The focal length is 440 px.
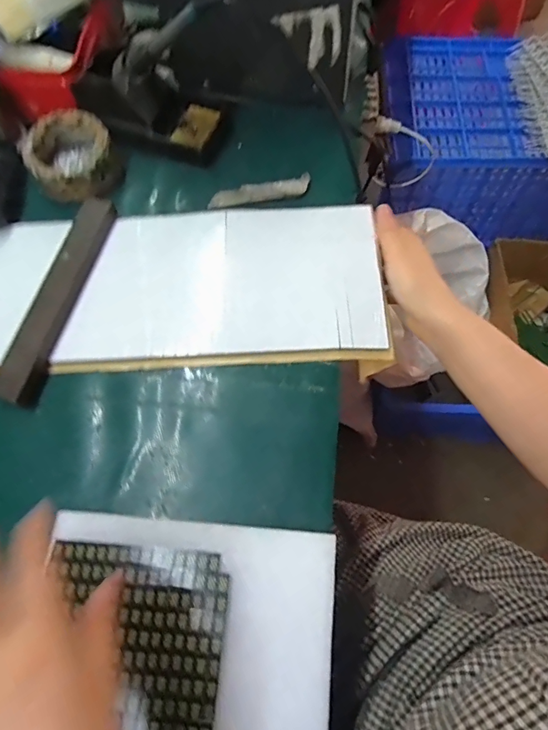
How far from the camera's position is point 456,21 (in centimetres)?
121.5

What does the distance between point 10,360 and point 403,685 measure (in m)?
0.406

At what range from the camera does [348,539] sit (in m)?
0.478

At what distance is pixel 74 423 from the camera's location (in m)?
0.367

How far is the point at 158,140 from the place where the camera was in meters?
0.459

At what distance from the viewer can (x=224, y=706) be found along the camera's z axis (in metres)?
0.283

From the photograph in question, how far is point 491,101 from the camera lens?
3.007 feet

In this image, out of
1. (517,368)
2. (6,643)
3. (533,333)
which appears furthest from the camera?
(533,333)

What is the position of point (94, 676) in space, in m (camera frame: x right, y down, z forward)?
(-0.087, 0.151, 0.215)

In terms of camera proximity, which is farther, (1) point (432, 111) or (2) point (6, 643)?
(1) point (432, 111)

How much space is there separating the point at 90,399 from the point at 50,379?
4.7 centimetres

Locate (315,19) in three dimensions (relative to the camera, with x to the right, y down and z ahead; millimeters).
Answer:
(38, -321, 411)

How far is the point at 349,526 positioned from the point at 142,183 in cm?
43.0

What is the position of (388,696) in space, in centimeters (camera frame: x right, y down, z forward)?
(8.6, 24.7, 33.1)

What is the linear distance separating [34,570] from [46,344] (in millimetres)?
215

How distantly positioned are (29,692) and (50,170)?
424 millimetres

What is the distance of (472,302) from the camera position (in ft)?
2.891

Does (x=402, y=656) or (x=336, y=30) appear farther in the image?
(x=336, y=30)

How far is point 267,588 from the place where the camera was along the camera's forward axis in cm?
31.1

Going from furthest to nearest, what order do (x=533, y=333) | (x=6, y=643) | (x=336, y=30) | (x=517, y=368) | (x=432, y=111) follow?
(x=533, y=333) > (x=432, y=111) > (x=336, y=30) > (x=517, y=368) > (x=6, y=643)

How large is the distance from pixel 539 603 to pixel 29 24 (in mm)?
724

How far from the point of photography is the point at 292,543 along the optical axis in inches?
12.79
